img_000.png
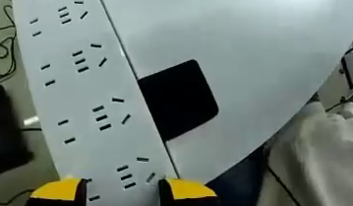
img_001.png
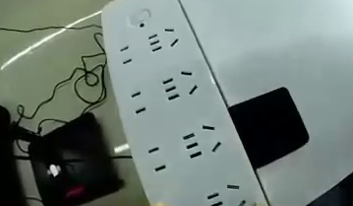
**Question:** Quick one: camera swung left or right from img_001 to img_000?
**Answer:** Right.

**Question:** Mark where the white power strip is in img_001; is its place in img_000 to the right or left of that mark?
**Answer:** Left.

